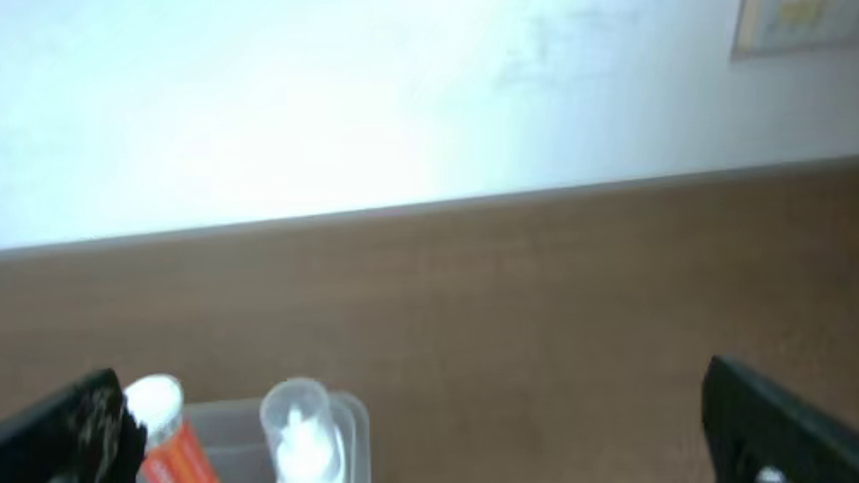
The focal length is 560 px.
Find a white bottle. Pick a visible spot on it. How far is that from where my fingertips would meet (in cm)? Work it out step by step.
Where the fingertips would meet: pixel (390, 399), depth ≈ 9.5 cm
White bottle: pixel (296, 411), depth ≈ 24.1 cm
Ahead = object depth − fingertip depth = 24.1 − 9.5 = 14.6 cm
Right of the fingertips ≈ -4.1 cm
Down from the fingertips ≈ 5.9 cm
Distance = √(ahead² + right² + down²) = √(14.6² + (-4.1)² + 5.9²) = 16.3 cm
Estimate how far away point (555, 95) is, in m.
0.566
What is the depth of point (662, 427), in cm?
36.5
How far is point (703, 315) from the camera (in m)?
0.441
